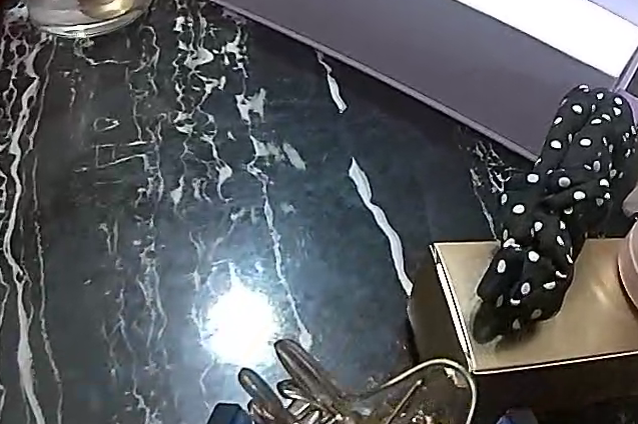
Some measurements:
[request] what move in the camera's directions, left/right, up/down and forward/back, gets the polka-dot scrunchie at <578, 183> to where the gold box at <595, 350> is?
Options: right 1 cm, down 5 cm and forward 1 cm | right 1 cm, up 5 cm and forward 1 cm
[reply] right 1 cm, down 5 cm and forward 1 cm
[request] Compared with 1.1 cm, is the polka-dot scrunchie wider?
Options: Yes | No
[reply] Yes
